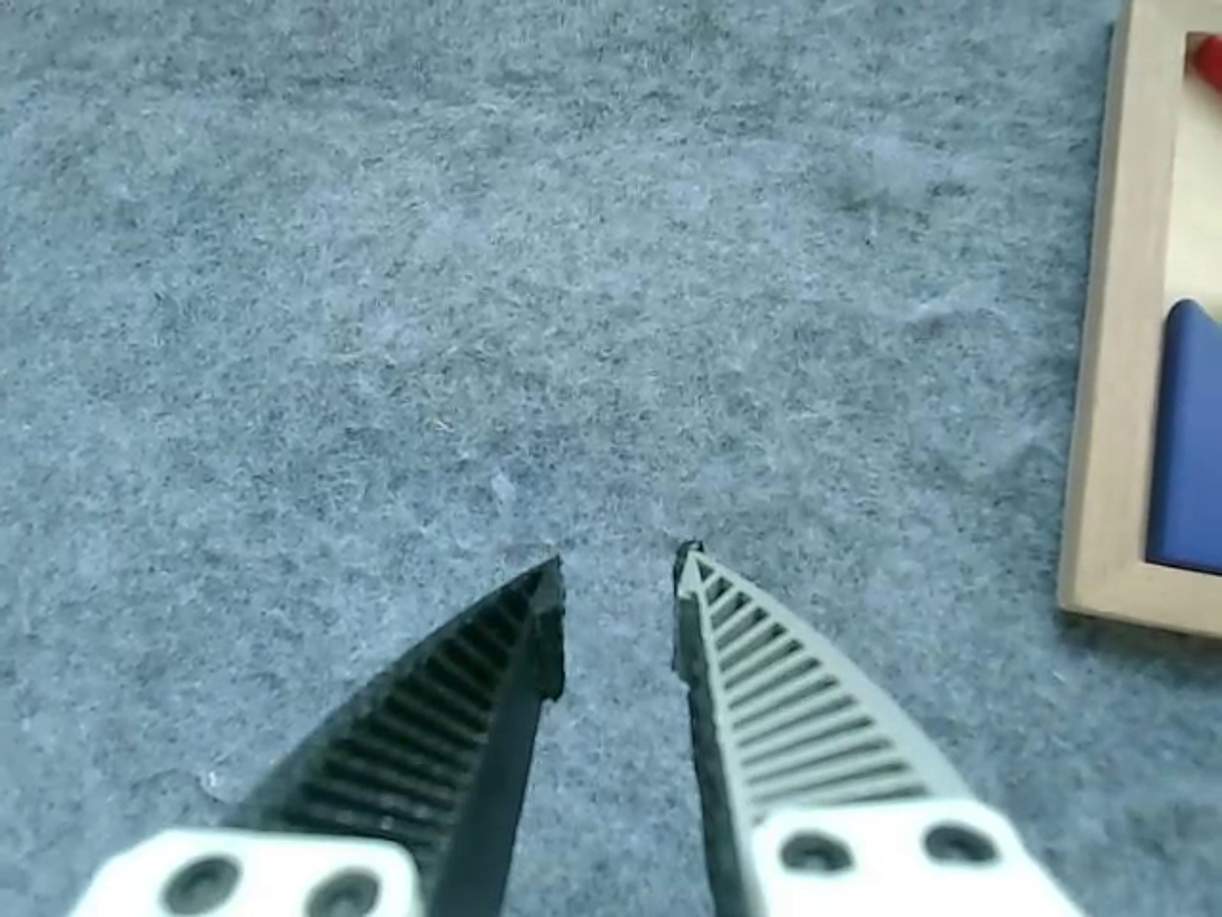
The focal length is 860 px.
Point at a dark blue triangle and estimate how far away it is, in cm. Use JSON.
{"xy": [1186, 495], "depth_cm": 14.7}
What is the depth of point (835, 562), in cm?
16.1
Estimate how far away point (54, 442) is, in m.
0.188
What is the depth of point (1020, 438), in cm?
16.2
